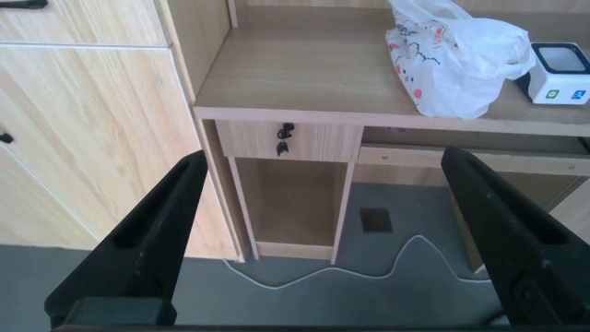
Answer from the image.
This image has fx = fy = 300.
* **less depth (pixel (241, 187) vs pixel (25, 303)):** pixel (241, 187)
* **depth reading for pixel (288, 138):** 58.8 centimetres
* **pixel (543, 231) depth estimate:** 8.8 centimetres
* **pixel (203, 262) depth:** 104.0 centimetres
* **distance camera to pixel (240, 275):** 101.2 centimetres
